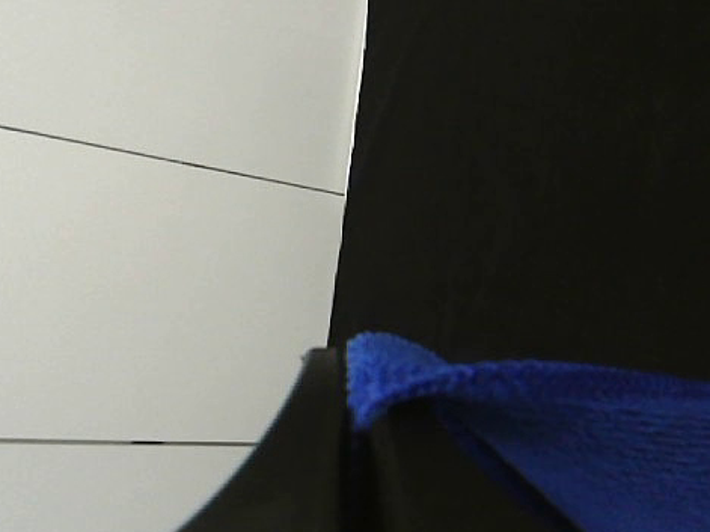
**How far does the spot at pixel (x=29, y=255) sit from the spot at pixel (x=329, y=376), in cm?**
74.9 cm.

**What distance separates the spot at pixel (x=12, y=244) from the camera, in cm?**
76.9 cm.

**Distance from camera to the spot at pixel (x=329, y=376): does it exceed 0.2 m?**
No.

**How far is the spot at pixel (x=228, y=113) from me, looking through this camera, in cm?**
88.1 cm.

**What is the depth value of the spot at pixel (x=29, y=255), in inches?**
30.6 in.

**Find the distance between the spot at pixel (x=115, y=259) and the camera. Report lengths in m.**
0.817 m.

